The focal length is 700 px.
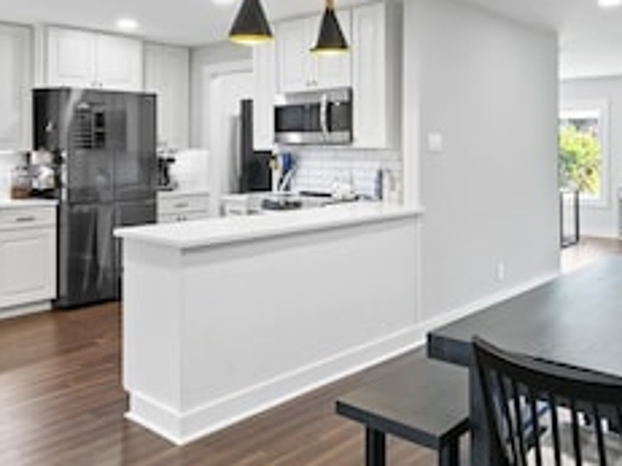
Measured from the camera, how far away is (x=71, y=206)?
5579 millimetres

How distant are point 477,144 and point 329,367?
224 cm

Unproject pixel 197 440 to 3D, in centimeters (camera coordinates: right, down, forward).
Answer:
(-53, 92, 331)

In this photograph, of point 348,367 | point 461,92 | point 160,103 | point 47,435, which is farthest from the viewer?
point 160,103

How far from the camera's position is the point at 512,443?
190cm

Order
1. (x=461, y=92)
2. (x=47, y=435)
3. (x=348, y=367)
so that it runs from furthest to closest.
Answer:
1. (x=461, y=92)
2. (x=348, y=367)
3. (x=47, y=435)

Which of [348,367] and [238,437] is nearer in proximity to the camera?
[238,437]

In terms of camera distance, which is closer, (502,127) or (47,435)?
(47,435)

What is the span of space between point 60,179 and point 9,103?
778 mm

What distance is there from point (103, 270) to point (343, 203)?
7.30 feet

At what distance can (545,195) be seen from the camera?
21.2ft

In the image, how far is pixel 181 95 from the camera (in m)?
6.88

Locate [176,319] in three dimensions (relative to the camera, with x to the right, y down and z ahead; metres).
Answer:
(-0.63, 0.37, 3.24)

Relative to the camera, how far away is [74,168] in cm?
556

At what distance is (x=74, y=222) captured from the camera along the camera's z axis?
5610 millimetres

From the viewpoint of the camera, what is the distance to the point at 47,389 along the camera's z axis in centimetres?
392

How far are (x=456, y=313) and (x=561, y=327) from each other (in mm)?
2852

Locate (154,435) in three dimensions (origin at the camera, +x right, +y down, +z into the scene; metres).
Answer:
(-0.74, 0.91, 3.35)

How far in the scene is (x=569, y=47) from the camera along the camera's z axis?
6.95m

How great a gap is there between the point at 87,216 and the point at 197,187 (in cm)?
158

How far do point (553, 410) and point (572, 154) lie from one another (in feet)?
30.6

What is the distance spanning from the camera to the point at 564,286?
3030 millimetres

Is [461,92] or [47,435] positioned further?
[461,92]
